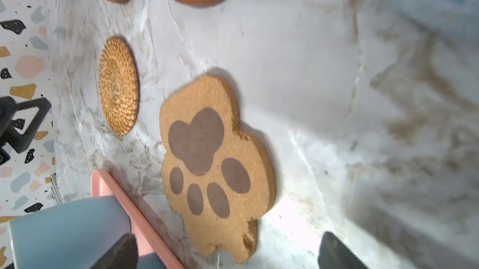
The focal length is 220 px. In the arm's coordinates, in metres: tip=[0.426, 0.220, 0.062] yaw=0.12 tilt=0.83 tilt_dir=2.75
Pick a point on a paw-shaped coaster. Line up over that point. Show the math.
Paw-shaped coaster: pixel (218, 175)
Spot straight below the gripper: (282, 208)
Gap right in the image ≈ -0.045 m
Gap up in the image ≈ 0.009 m
Image right, in the arm's axes = (cos(yaw), sin(yaw)) = (cos(0.12), sin(0.12)) = (0.993, 0.120)
Image up, in the arm's axes = (-sin(yaw), cos(yaw)) = (-0.120, 0.993)
Move = gap right × image right + gap up × image up = -0.045 × (0.993, 0.120) + 0.009 × (-0.120, 0.993) = (-0.046, 0.004) m
Target = tip + move = (0.426, 0.220) + (-0.046, 0.004) = (0.380, 0.224) m
Length of the move = √((-0.046)² + 0.004²) = 0.046 m
Lined up before moving (within 0.02 m)? 0.046 ≥ 0.02, so no
